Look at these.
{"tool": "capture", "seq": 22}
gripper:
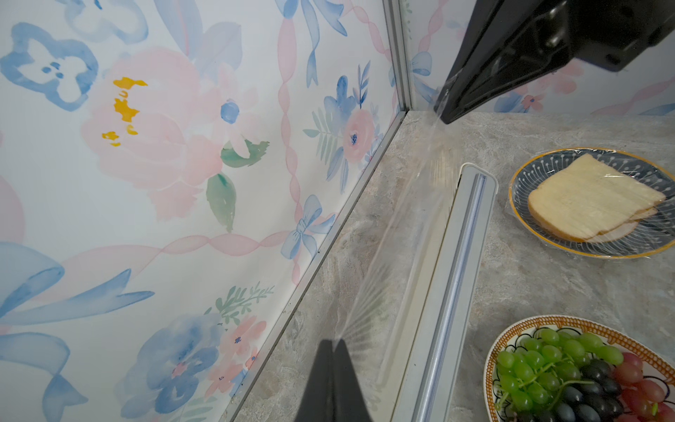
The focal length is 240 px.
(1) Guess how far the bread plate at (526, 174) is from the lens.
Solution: Around 443 mm
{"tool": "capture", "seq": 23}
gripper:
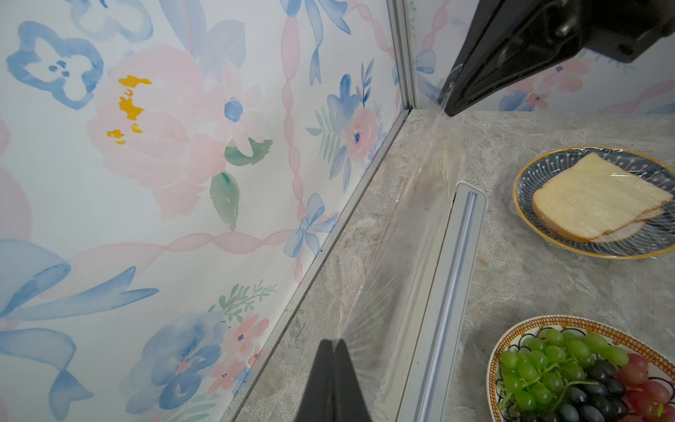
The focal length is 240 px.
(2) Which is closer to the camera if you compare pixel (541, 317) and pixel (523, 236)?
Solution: Pixel (541, 317)
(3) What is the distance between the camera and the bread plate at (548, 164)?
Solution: Around 437 mm
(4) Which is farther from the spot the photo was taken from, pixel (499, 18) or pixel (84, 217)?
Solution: Pixel (84, 217)
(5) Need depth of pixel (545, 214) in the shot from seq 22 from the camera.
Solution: Around 385 mm
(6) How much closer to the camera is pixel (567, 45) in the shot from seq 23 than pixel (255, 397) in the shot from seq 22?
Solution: 296 mm
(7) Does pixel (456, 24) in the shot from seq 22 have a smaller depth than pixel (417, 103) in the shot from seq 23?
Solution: Yes
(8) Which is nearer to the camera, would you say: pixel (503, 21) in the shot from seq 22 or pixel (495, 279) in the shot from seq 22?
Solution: Pixel (503, 21) in the shot from seq 22
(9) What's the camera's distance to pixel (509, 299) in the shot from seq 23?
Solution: Around 376 mm
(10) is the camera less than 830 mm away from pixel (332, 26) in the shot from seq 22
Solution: Yes
